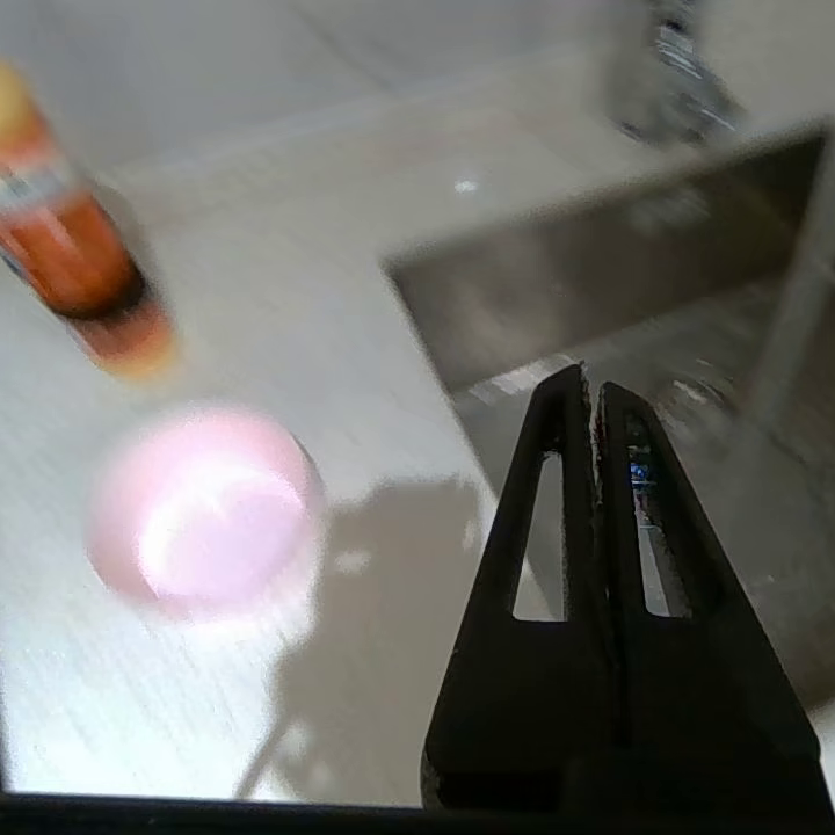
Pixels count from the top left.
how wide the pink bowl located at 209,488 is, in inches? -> 4.9in
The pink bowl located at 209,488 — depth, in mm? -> Estimated at 459mm.
